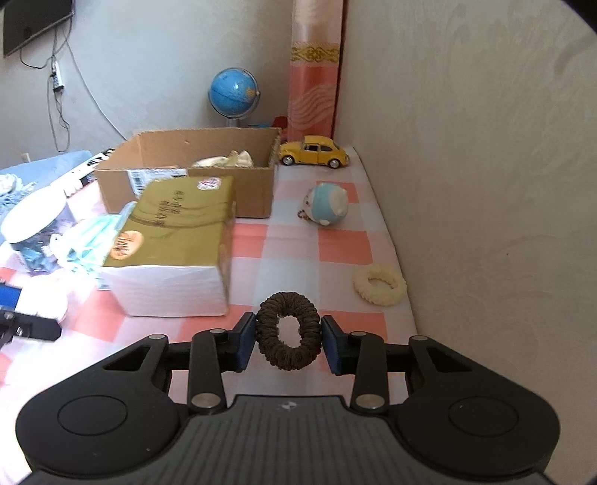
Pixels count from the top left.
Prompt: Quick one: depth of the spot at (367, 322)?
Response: Roughly 22 centimetres.

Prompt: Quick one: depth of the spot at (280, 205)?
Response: Roughly 34 centimetres.

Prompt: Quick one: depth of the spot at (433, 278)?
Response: Roughly 21 centimetres.

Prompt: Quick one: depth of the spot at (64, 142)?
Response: Roughly 119 centimetres.

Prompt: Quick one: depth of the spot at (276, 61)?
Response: Roughly 100 centimetres.

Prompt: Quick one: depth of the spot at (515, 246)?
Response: Roughly 11 centimetres.

